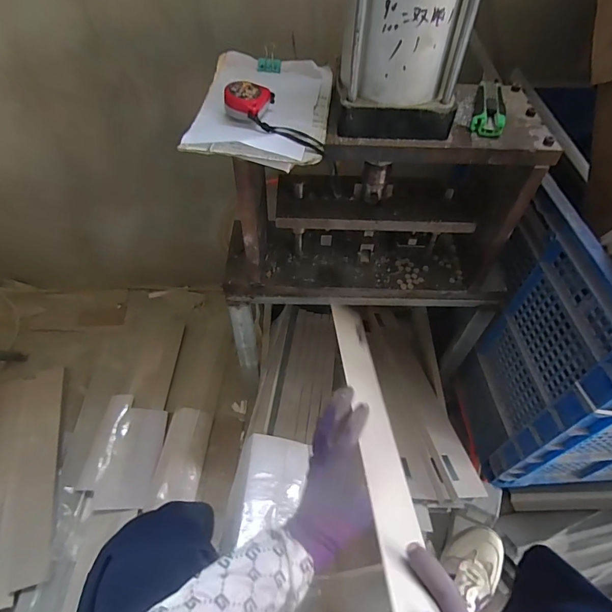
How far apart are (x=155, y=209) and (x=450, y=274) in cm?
75.7

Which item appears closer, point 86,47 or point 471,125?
point 471,125

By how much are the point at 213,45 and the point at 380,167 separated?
1.408 feet

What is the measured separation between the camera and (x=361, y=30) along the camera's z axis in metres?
0.424

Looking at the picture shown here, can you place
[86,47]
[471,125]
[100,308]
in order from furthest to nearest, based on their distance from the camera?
[100,308] > [86,47] > [471,125]

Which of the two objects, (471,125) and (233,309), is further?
(233,309)

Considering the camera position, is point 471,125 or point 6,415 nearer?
point 471,125

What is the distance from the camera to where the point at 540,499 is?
898 mm

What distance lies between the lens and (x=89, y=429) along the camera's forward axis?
3.229 ft

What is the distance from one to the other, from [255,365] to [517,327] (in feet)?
1.788

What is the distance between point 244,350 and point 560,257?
1.979 feet

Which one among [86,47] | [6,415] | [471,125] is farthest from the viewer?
[6,415]

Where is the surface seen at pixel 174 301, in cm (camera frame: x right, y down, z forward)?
(-40.0, -1.5, 124.5)

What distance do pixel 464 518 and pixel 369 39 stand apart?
34.62 inches

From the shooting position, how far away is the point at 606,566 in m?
0.789

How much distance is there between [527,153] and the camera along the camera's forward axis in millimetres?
500

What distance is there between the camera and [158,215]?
1082 millimetres

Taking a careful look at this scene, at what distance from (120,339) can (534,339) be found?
104.0 centimetres

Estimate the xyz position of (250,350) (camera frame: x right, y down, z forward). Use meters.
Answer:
(-0.118, 0.094, 0.871)

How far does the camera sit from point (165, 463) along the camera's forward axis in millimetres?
937

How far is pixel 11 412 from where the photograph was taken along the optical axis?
1047 millimetres

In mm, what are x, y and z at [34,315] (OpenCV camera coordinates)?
(-828, 29, 1245)

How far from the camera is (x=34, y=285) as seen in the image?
4.134 ft
